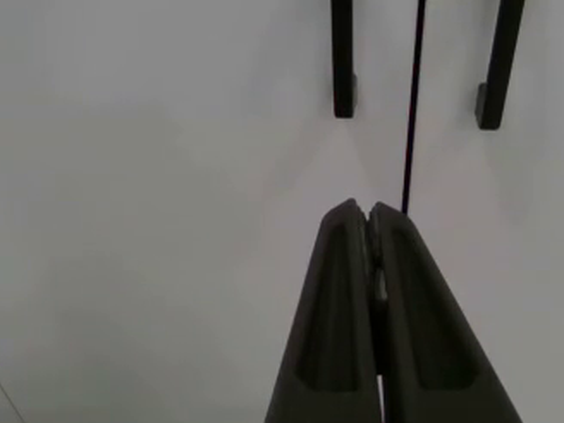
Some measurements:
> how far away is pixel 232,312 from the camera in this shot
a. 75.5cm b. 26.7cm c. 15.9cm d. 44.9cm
d. 44.9cm
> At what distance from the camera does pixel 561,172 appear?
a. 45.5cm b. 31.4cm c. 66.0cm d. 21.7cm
b. 31.4cm
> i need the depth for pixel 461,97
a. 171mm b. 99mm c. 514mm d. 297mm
d. 297mm
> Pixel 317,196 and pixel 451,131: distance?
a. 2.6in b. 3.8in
b. 3.8in
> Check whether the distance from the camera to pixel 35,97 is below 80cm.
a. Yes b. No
a. Yes
